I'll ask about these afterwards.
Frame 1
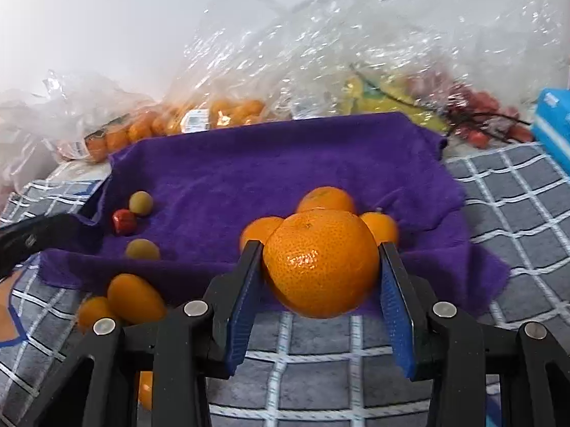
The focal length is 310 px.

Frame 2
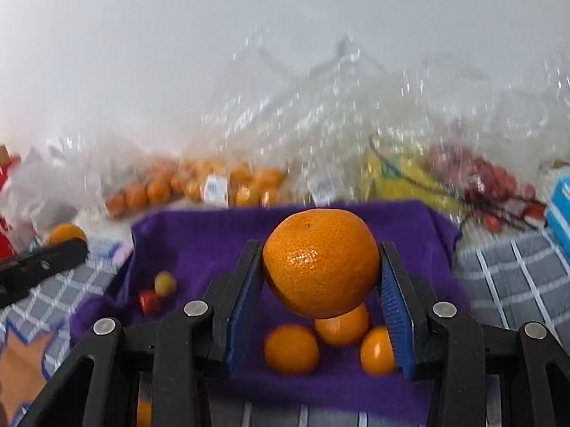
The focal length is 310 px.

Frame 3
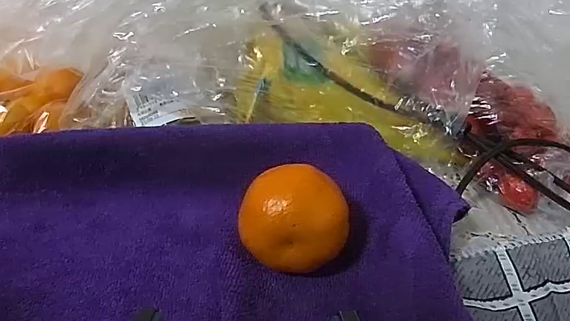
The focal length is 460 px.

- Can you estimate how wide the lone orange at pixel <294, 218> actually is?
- 4.2 centimeters.
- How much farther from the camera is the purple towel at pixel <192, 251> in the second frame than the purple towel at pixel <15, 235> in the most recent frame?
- 13.8 centimeters.
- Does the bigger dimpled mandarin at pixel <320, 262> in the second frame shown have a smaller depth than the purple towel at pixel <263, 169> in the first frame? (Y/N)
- Y.
